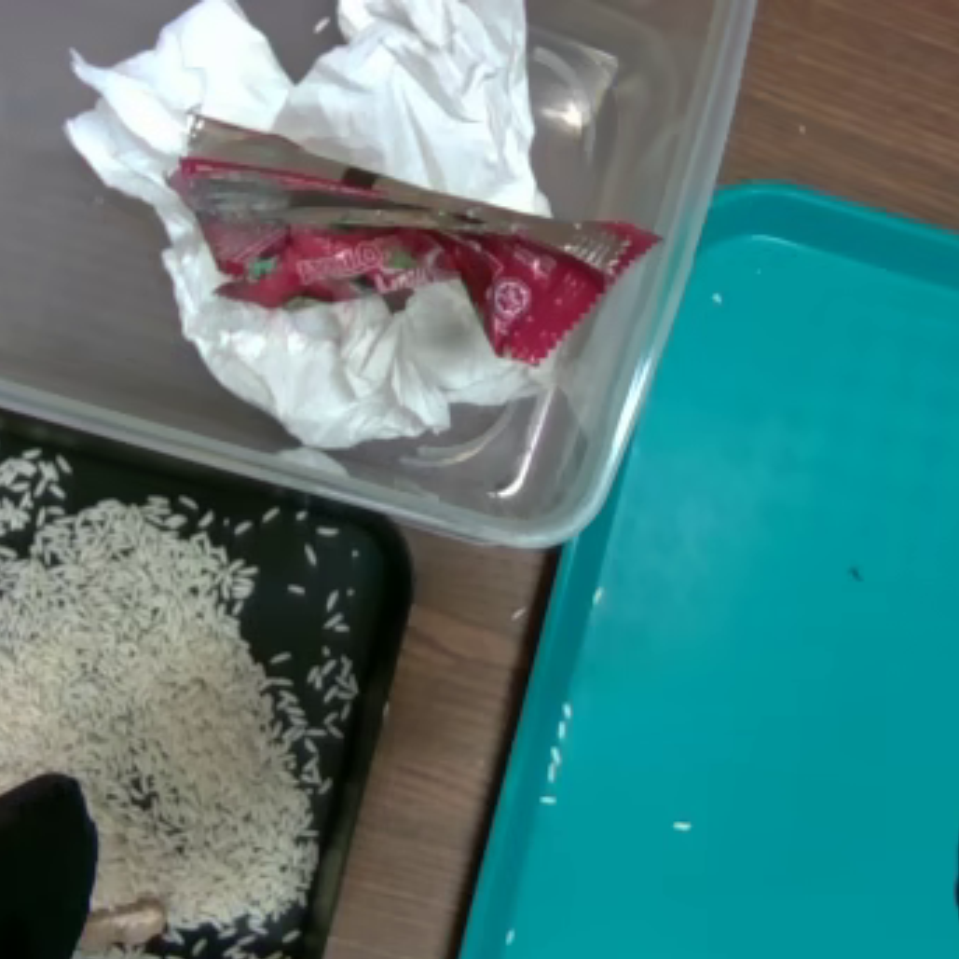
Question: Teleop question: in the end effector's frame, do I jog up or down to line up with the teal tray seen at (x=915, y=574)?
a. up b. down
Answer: b

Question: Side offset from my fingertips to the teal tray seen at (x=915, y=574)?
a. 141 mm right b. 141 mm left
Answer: a

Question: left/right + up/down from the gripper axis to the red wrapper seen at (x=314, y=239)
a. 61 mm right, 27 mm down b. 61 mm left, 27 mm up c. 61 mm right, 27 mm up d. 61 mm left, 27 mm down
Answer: b

